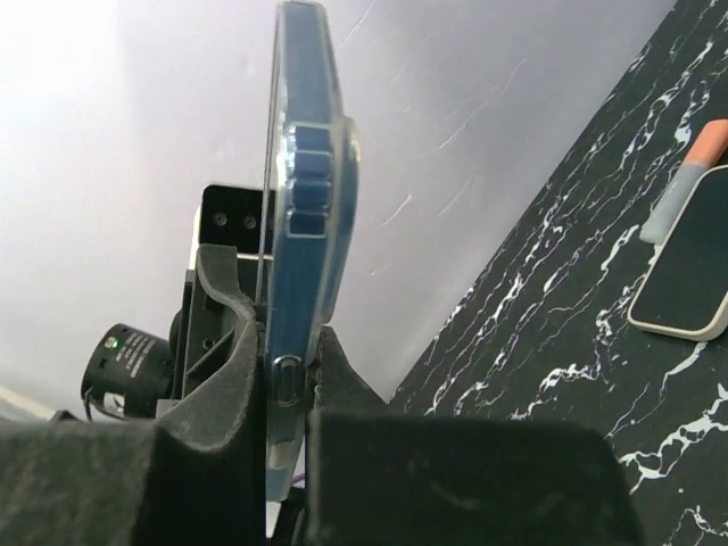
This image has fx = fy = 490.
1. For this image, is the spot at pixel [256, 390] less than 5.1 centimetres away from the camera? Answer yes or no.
No.
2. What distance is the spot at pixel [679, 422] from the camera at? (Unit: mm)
355 millimetres.
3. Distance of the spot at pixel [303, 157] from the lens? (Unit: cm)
7.5 centimetres.
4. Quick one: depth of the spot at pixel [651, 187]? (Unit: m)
0.507 metres.
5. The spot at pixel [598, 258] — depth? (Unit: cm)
51.7 centimetres.
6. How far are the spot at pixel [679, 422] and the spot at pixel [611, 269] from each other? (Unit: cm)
17.5 centimetres.
